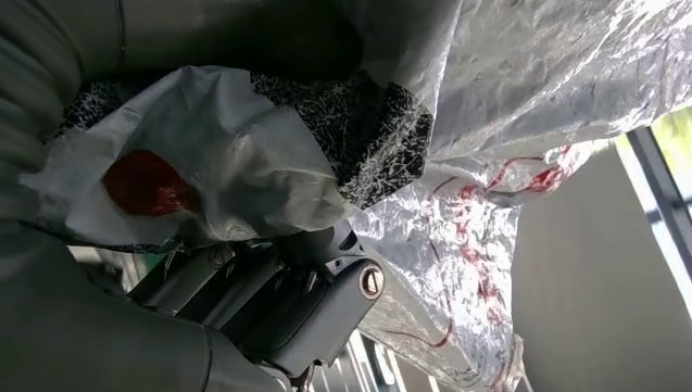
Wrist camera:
- From this vantage point, how far off is the spot at x=681, y=324, in m?
- about 2.30 m
- Give me the depth of the spot at x=686, y=365. Use m.
- about 2.27 m
- please estimate depth for the spot at x=661, y=174
Use m.
- about 2.58 m
- I'd like the distance from the camera to the spot at x=672, y=212. Use m.
- about 2.52 m
- Distance of the spot at x=681, y=324 relative to the spot at x=661, y=174, in m?
- about 0.83 m
